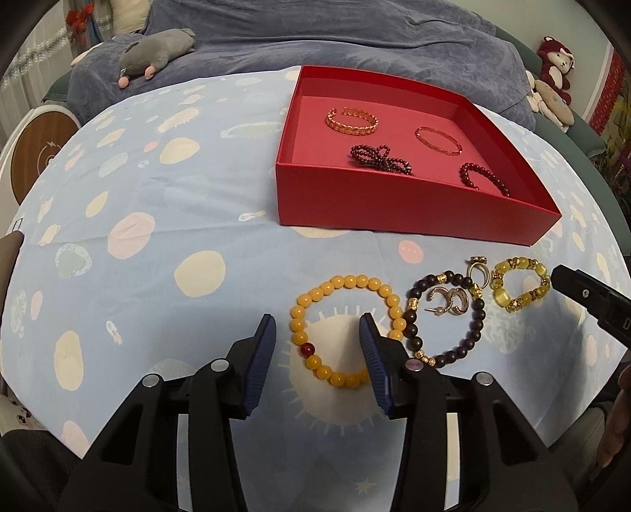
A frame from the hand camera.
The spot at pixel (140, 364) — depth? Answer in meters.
about 0.104 m
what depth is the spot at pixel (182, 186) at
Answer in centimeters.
about 17.8 cm
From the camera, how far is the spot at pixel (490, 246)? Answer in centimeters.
about 16.5 cm
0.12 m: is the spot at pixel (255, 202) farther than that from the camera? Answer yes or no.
yes
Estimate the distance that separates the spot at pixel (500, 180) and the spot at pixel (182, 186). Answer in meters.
about 0.333 m
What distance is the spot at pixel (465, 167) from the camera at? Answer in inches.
about 8.4 in
